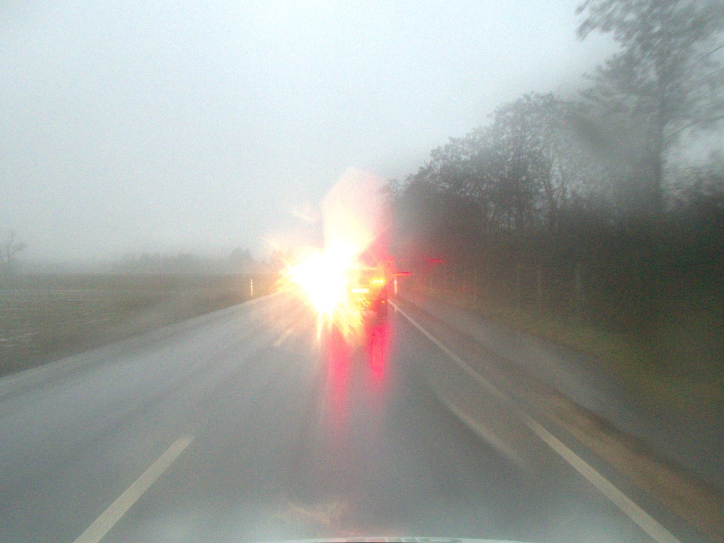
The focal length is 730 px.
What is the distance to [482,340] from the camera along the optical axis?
58.1ft

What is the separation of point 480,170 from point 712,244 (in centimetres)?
2193

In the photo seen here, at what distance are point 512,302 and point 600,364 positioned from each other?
1896cm

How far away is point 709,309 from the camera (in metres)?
15.4

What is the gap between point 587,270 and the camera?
23460 millimetres

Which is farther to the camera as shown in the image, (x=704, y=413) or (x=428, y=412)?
(x=704, y=413)

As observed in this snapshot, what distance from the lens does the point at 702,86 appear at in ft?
51.1

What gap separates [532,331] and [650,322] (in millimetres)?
3712

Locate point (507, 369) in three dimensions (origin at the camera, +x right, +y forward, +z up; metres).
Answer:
(2.41, 12.13, -1.55)

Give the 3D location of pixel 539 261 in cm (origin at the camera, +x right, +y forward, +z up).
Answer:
(794, 3264, 41)

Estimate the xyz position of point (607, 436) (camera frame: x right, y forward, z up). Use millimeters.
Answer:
(2539, 7543, -1627)

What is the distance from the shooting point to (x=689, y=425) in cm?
841

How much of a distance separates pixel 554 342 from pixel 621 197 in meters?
8.56

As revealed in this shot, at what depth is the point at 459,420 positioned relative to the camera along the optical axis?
754 cm

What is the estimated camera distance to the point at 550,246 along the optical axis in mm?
30642

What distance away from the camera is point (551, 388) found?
35.3 ft

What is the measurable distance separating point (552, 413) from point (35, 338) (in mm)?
24269

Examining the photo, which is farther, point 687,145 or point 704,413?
point 687,145

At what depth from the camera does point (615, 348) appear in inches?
605

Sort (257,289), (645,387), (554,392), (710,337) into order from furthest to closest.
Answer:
(257,289) → (710,337) → (645,387) → (554,392)

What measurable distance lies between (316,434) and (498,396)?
316 centimetres

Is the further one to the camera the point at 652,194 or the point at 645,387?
the point at 652,194

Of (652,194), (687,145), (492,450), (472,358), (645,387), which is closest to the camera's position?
(492,450)
